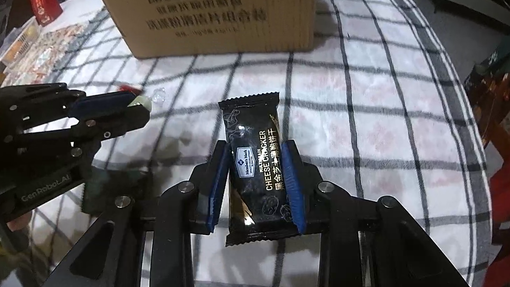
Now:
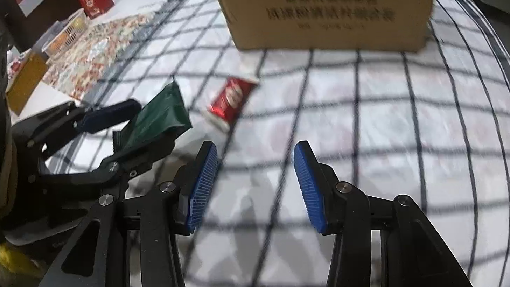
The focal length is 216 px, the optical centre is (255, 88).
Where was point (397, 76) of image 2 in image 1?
[275, 78]
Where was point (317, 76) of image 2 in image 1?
[192, 82]
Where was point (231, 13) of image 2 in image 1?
[122, 27]
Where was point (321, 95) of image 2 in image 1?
[191, 100]
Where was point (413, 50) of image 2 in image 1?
[305, 49]
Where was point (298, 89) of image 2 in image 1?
[172, 95]
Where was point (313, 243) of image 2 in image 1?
hidden
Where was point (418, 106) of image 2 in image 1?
[293, 110]
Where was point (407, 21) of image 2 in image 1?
[284, 19]
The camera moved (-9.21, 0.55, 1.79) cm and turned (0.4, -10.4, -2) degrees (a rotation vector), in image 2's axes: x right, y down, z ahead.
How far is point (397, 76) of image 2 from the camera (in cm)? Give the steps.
Match in image 1: (275, 78)
Lens distortion: too large to triangulate
Depth: about 19.7 cm
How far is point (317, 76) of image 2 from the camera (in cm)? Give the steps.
Match in image 1: (192, 82)
Lens distortion: small
Corrected for the turn = (192, 82) rotated by (-0.4, 10.4, 2) degrees = (233, 82)
Disparity in x = 233 - 317 = -84 px
Pixels from centre = 233 - 255 = -22 px
Depth = (focal length * move right - pixels from centre * move ahead) / disparity = (216 * (-9.21) - (-22) * 1.79) / (-84) = (-1989.36 - (-39.38)) / (-84) = -1949.98 / (-84) = 23.2 cm
